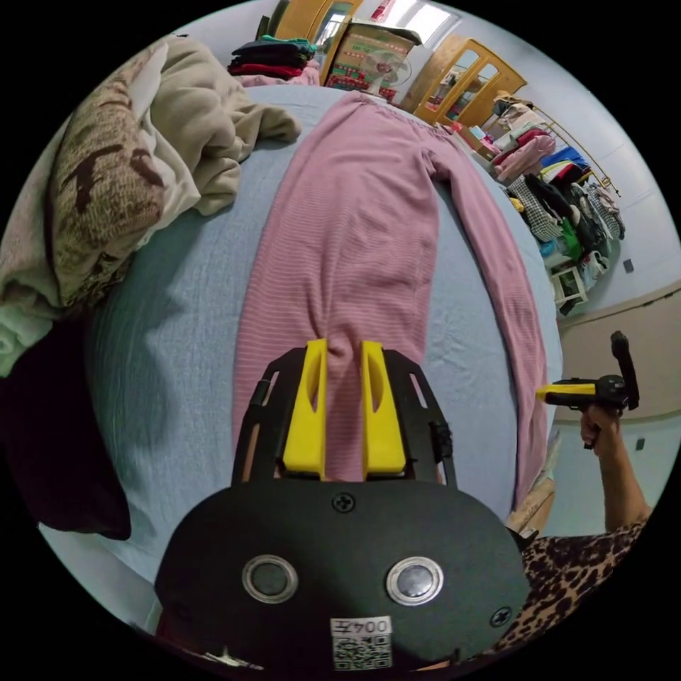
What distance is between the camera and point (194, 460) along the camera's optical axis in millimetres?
118

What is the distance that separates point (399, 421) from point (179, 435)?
0.16 meters

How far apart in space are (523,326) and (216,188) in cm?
45.1

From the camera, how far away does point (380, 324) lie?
168mm

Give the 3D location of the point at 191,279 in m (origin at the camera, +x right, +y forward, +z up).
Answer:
(-0.130, 0.136, 0.057)

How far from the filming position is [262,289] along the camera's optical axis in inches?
5.74

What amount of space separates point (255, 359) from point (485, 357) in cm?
25.5

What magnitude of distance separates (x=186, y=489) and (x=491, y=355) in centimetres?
36.0

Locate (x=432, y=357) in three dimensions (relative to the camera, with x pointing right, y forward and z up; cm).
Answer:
(8.9, 18.9, -1.1)

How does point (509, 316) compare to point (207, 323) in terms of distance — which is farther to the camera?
point (509, 316)

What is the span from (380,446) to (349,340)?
10.0 cm

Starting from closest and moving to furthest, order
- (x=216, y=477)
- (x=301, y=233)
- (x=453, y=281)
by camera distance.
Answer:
(x=216, y=477), (x=301, y=233), (x=453, y=281)

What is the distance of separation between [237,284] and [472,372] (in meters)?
0.26

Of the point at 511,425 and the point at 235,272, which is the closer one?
the point at 235,272

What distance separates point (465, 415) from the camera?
0.638 ft

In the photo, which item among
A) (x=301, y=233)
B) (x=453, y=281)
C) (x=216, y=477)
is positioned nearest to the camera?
(x=216, y=477)

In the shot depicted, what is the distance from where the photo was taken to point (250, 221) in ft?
0.52

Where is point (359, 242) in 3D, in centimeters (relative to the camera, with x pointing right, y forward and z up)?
(1.5, 17.5, 9.8)

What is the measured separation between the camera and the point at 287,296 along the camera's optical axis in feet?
0.49

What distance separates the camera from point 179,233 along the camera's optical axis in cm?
13.6

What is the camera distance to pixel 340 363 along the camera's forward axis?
0.505 ft

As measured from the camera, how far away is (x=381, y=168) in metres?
0.21

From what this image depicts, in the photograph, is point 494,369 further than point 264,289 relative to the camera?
Yes
